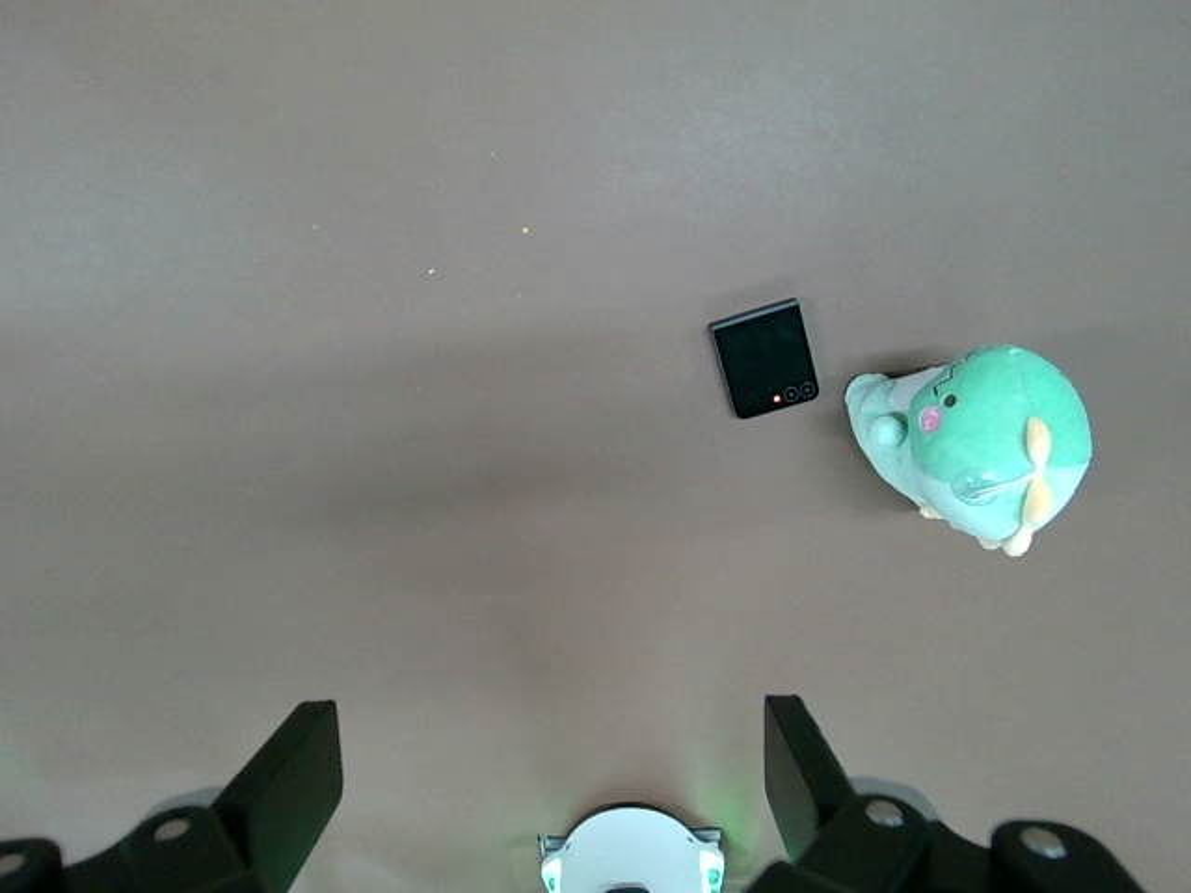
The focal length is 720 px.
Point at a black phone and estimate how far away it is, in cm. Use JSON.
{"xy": [763, 348], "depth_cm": 57.1}
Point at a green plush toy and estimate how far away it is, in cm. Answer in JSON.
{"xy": [981, 436], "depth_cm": 42.4}
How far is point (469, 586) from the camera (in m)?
0.651
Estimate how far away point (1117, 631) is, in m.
0.632
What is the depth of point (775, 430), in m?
0.596
